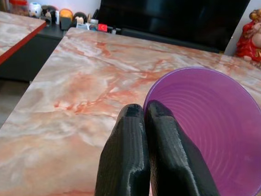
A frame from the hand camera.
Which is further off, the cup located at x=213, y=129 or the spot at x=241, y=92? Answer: The cup located at x=213, y=129
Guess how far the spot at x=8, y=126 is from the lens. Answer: Approximately 10.4 inches
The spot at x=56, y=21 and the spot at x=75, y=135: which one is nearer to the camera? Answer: The spot at x=75, y=135
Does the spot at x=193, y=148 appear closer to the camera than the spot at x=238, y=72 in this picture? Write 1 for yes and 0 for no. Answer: 1
